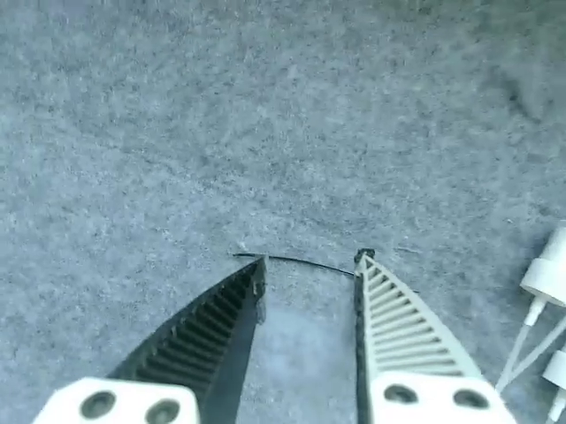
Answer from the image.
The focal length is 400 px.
**Question:** Say the depth of point (x=551, y=321).
a. 13.3 centimetres b. 21.6 centimetres c. 35.1 centimetres
**Answer:** b.

**Question:** Say the depth of point (x=397, y=81).
a. 33.7 centimetres b. 23.0 centimetres c. 10.6 centimetres d. 15.6 centimetres
**Answer:** b.

**Question:** Say the depth of point (x=560, y=352).
a. 20.6 centimetres b. 4.8 centimetres c. 10.0 centimetres d. 2.3 centimetres
**Answer:** a.

**Question:** Say the depth of point (x=548, y=136).
a. 21.8 centimetres b. 13.5 centimetres
**Answer:** a.

**Question:** Say the depth of point (x=80, y=341).
a. 60.1 centimetres b. 25.4 centimetres c. 39.1 centimetres d. 92.5 centimetres
**Answer:** b.

**Question:** Say the depth of point (x=363, y=205).
a. 36.8 centimetres b. 94.1 centimetres c. 23.0 centimetres d. 58.9 centimetres
**Answer:** c.

**Question:** distance from point (x=445, y=189) to point (x=551, y=321)?
a. 14.7 centimetres b. 9.0 centimetres
**Answer:** b.

